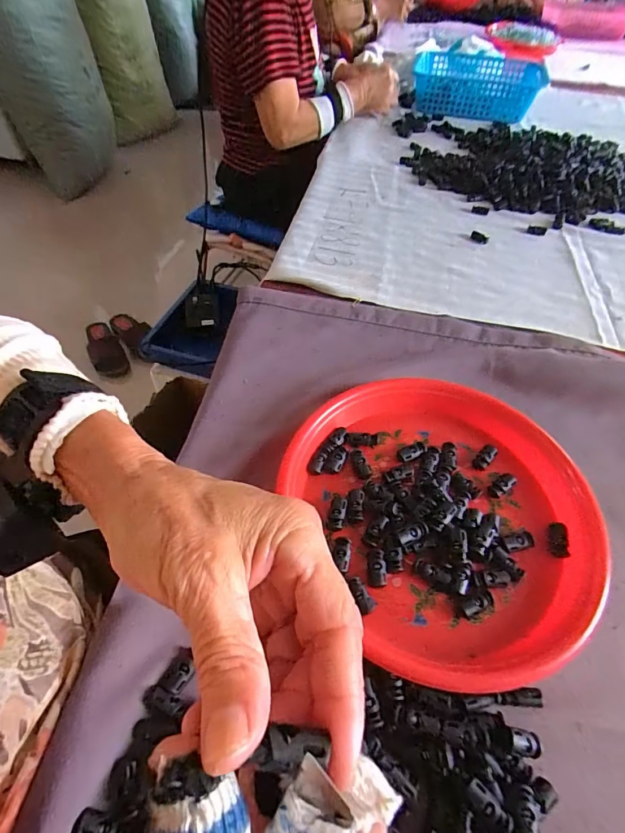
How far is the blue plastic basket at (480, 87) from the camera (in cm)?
98.5
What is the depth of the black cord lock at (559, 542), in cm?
34.0
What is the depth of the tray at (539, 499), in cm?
34.8
